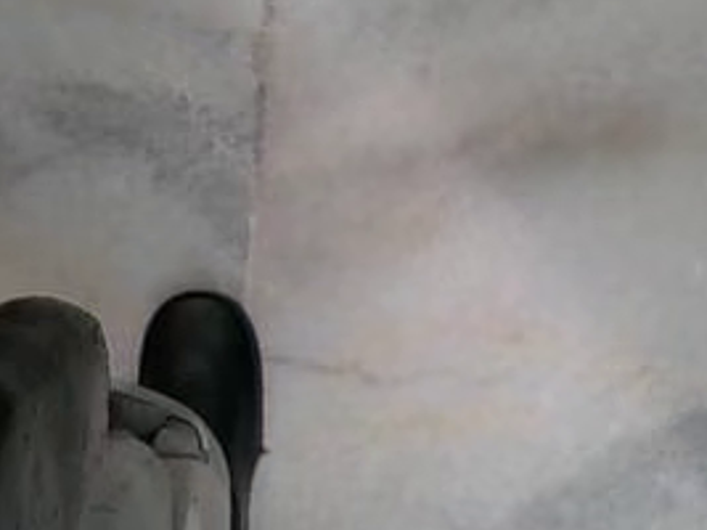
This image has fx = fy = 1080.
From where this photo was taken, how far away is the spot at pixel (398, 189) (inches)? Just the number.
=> 23.6
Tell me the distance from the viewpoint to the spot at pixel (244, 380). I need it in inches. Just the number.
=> 22.8
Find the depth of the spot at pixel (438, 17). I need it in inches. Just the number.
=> 23.2
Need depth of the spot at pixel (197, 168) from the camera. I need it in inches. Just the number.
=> 23.2
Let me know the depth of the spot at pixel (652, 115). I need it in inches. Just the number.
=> 23.8
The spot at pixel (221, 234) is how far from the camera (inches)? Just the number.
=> 23.4
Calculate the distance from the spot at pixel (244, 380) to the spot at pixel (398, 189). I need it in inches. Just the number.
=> 5.4
